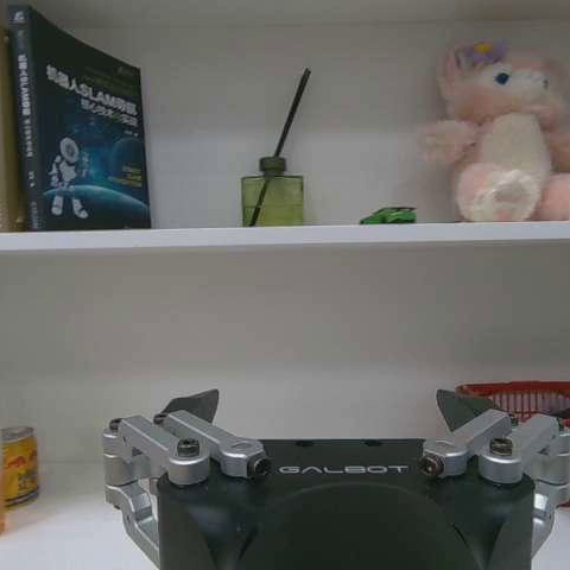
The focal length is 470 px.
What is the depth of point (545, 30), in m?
0.688
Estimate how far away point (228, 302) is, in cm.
71.6
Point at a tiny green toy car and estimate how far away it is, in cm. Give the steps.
Position in the image: (396, 214)
Endpoints: (369, 215), (415, 215)
Size in pixels = 415 - 369 = 46 px
Physical size: about 5.1 cm
Depth = focal length * physical size / size in pixels = 470 * 5.1 / 46 = 52.1 cm
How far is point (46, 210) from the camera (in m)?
0.526
